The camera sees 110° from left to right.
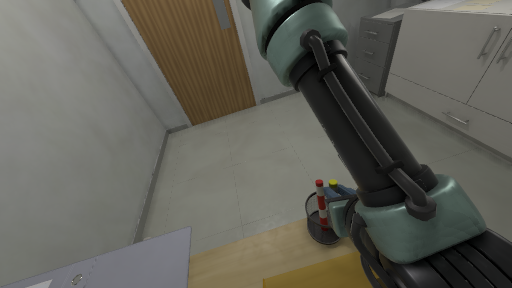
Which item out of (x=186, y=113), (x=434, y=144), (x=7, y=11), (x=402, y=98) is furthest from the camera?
(x=186, y=113)

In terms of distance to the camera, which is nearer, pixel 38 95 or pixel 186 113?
pixel 38 95

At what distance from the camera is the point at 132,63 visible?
6.165 feet

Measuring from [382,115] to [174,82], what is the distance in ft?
7.528

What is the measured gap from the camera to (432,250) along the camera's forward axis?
104 mm

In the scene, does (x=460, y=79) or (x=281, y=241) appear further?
(x=460, y=79)

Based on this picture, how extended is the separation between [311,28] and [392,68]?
2.155m

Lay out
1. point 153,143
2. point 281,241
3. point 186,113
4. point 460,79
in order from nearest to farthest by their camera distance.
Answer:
point 281,241
point 460,79
point 153,143
point 186,113

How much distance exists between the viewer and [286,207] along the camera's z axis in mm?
1312

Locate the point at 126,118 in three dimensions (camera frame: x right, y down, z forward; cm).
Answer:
(-120.9, -23.8, 170.1)

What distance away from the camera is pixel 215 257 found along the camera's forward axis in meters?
0.451

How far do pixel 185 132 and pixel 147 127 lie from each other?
1.551ft

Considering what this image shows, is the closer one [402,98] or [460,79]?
[460,79]

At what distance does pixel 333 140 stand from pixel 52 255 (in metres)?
1.345

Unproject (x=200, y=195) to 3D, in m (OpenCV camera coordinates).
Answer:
(-0.479, 0.444, 1.572)

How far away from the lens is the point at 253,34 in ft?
6.387

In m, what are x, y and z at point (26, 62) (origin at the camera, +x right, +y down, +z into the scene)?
(-1.270, -0.451, 1.008)

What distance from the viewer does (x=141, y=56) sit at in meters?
1.858

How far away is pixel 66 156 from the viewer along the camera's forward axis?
1.058 m

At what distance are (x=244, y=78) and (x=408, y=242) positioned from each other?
227.9 cm

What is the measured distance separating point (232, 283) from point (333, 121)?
1.440ft

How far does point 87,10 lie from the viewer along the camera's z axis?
157.0 cm

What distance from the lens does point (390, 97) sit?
75.98 inches
